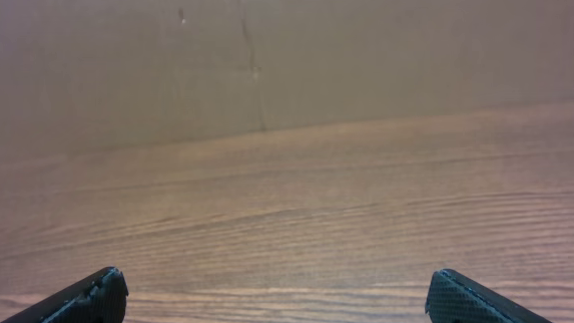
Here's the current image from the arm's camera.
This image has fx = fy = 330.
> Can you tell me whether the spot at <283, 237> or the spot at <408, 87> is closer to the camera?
It looks like the spot at <283, 237> is nearer.
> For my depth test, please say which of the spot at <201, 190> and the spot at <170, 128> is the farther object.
I'd go with the spot at <170, 128>.
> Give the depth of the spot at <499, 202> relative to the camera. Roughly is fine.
The spot at <499, 202> sits about 0.37 metres away.
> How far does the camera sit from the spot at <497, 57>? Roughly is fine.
Roughly 0.55 metres from the viewpoint.
